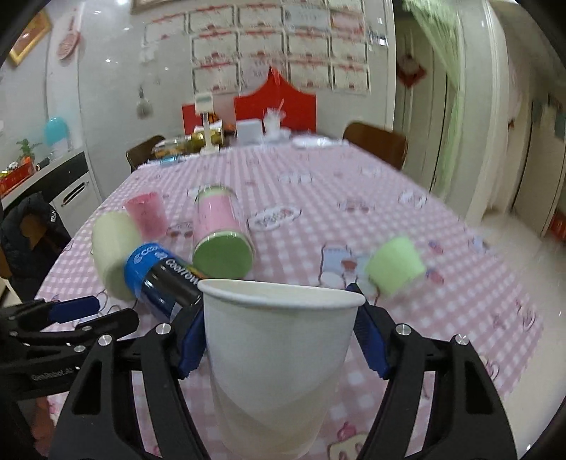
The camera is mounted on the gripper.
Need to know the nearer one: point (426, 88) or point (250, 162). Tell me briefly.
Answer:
Out of point (426, 88) and point (250, 162), closest to the camera is point (250, 162).
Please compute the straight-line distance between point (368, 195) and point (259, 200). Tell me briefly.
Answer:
Measured point to point, point (368, 195) and point (259, 200) are 21.6 centimeters apart.
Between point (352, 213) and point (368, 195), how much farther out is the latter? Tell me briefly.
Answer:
How much farther point (368, 195) is than point (352, 213) from the camera: 5.6 centimeters.
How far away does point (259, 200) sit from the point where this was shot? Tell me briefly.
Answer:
Along the camera's viewing axis, point (259, 200) is 40.1 centimeters out.
